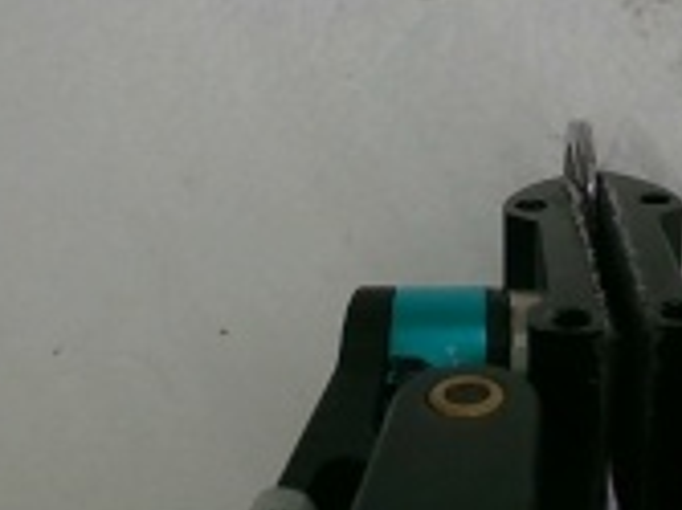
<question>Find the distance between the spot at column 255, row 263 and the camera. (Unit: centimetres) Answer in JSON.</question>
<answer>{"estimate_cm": 14.2}</answer>
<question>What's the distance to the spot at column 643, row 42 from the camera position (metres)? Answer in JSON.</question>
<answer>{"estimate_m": 0.122}</answer>
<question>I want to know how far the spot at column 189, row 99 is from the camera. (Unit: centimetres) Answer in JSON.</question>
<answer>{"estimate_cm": 15.2}</answer>
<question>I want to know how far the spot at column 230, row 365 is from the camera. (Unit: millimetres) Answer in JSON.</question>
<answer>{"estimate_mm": 141}</answer>
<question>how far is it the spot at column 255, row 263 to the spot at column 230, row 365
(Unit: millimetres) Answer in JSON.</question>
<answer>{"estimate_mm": 16}</answer>
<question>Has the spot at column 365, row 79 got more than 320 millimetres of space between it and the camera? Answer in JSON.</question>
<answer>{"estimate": false}</answer>
